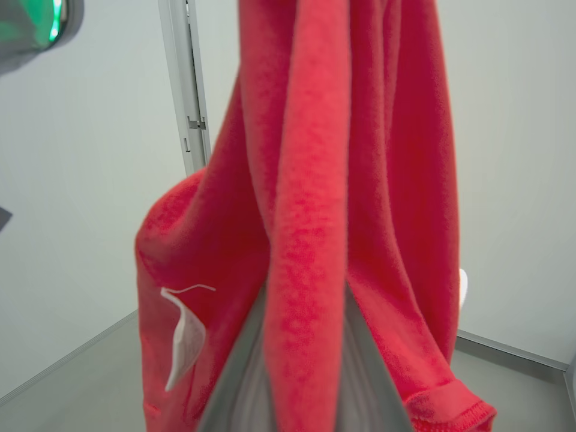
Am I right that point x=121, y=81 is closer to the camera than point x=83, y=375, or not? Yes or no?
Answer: yes
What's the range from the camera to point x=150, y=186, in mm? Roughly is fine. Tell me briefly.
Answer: Looks like 701 mm.
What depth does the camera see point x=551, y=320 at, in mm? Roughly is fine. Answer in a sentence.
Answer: It's about 557 mm away.
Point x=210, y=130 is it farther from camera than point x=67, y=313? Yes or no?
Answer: yes
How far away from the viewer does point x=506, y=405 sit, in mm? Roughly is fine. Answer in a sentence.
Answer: The depth is 572 mm.
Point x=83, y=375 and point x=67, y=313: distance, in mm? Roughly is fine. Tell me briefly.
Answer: approx 194 mm
